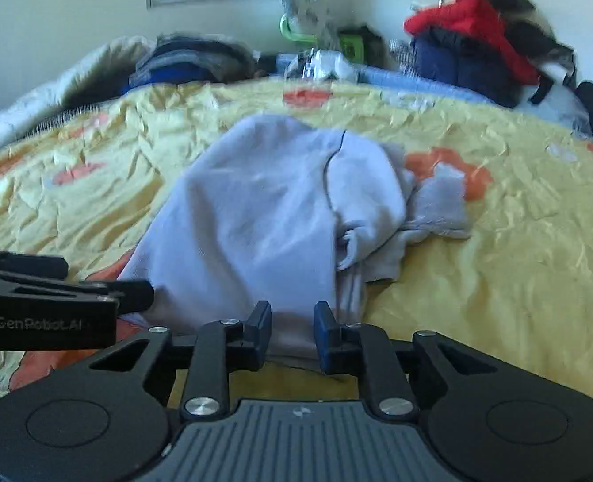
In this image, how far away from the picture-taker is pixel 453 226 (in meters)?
0.219

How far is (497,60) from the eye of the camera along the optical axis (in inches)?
42.68

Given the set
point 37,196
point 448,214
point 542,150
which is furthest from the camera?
point 542,150

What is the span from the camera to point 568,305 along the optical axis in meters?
0.159

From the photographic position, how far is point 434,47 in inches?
47.96

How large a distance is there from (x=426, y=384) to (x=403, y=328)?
0.315 ft

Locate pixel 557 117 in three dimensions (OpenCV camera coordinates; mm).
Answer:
(1189, -553, 1068)

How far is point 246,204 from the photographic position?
227mm

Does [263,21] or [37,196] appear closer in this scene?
[37,196]

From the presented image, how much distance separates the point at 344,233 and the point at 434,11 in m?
1.657

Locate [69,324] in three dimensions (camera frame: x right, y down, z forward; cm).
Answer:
(-9.2, 3.5, 10.8)

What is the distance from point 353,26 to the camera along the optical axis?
2257 mm

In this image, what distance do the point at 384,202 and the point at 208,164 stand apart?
0.461ft

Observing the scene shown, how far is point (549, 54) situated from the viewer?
103.0cm

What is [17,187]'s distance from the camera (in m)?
0.316

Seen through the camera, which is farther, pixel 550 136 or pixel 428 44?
pixel 428 44

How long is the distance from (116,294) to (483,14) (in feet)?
5.294

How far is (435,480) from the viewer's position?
38mm

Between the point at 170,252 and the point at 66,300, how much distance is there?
85mm

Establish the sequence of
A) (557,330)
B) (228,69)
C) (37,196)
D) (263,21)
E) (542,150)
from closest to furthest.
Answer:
(557,330) < (37,196) < (542,150) < (228,69) < (263,21)

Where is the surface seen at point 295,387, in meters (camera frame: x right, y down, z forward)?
(-0.001, 0.068, 0.142)

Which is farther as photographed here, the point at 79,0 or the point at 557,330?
the point at 79,0

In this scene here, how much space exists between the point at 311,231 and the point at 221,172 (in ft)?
0.334
